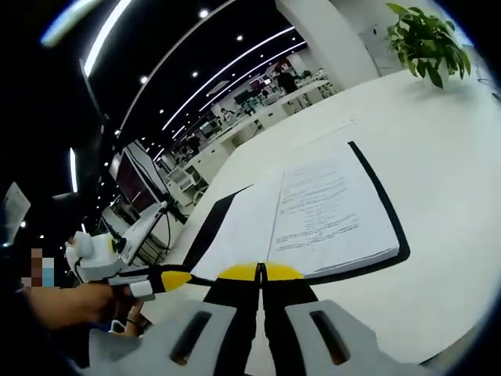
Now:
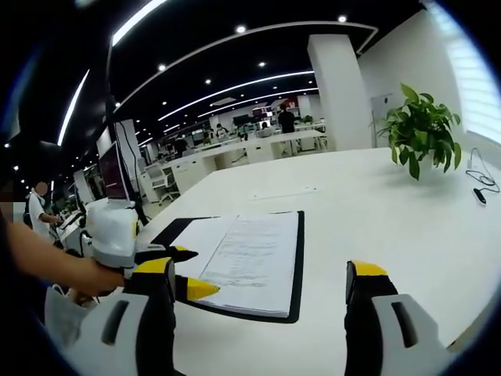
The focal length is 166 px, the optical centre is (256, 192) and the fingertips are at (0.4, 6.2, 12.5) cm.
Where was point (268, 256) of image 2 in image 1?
[342, 193]
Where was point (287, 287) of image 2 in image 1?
[384, 217]
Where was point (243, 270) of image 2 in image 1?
[321, 219]
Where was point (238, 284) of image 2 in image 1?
[322, 238]
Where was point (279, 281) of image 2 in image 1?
[370, 214]
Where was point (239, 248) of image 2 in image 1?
[304, 198]
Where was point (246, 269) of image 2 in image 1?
[323, 216]
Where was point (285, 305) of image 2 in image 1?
[391, 238]
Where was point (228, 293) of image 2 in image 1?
[315, 253]
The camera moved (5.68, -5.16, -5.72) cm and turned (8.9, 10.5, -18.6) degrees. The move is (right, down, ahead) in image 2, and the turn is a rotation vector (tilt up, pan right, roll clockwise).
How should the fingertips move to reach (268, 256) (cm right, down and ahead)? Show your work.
Same point in image 1: (342, 193)
Lens distortion: too large to triangulate
Depth ≈ 31.5 cm
Right of the camera ≈ 2.2 cm
Down from the camera ≈ 12.9 cm
Offset = (right, down, depth) - fingertips = (2.2, 12.9, 31.5) - (0.4, 6.2, 12.5) = (1.8, 6.7, 19.0) cm
If I closed now, would that point be between the fingertips? no
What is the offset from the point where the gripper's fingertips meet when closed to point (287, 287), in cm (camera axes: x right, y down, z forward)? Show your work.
Same point in image 1: (384, 217)
Lens distortion: too large to triangulate
Depth ≈ 23.4 cm
Right of the camera ≈ 5.0 cm
Down from the camera ≈ 15.5 cm
Offset = (right, down, depth) - fingertips = (5.0, 15.5, 23.4) - (0.4, 6.2, 12.5) = (4.6, 9.3, 10.9) cm
If I closed now, would that point be between the fingertips? no
